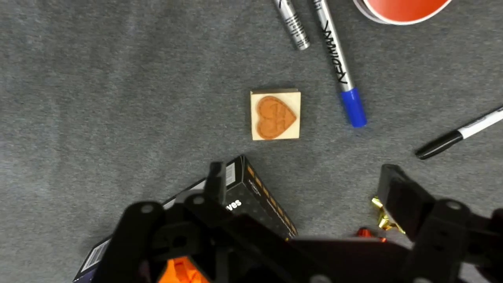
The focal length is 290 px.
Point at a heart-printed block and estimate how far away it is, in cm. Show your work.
Location: (276, 115)
Edges: (257, 131), (284, 103)
Size in pixels = √((284 - 257)² + (131 - 103)²) = 39 px
True size ≈ 4.2 cm
Distance from the camera = focal length · true size / size in pixels = 290 · 4.2 / 39 = 31.2 cm
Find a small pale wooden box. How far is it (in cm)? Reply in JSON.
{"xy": [287, 94], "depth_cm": 30.0}
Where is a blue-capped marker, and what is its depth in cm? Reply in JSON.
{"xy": [350, 94], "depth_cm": 30.6}
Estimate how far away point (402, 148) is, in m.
0.354
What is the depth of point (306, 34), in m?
0.290
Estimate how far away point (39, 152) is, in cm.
32.4
